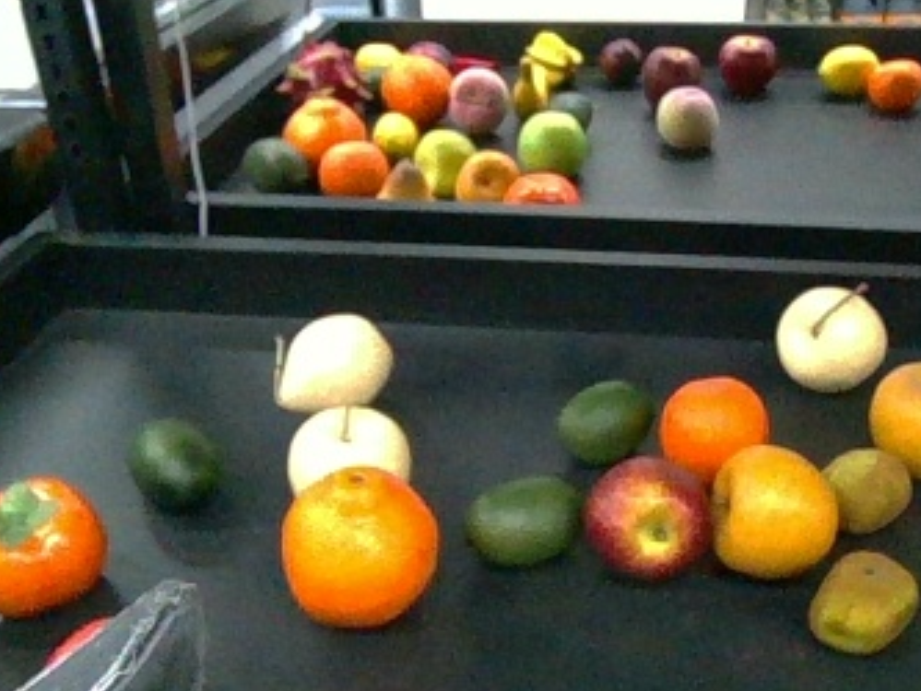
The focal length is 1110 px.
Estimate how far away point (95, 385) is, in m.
0.948
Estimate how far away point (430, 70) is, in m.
1.539
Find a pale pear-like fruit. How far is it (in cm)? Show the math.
Position in the image: (336, 363)
Endpoints: (277, 362), (391, 362)
Span in pixels = 391 - 277 = 114 px
Physical span ≈ 9.0 cm
Distance from the camera = focal length · physical span / span in pixels = 1110 · 9.0 / 114 = 87.6 cm
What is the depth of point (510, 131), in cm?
151.2
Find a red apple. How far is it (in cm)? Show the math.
Position in the image: (648, 523)
Endpoints: (584, 518), (709, 518)
Span in pixels = 709 - 584 = 125 px
Physical span ≈ 8.1 cm
Distance from the camera = focal length · physical span / span in pixels = 1110 · 8.1 / 125 = 71.9 cm
